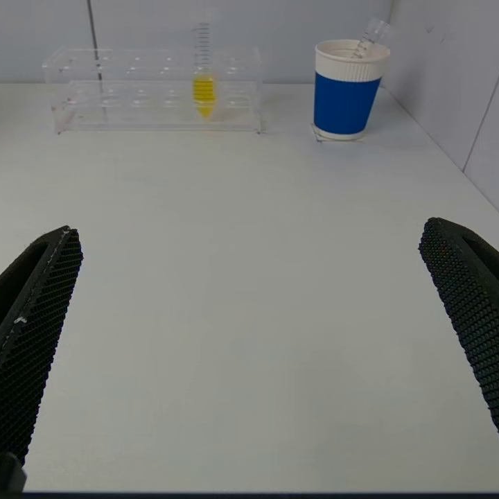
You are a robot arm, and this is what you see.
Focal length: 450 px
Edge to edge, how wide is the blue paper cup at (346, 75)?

Around 6.3 cm across.

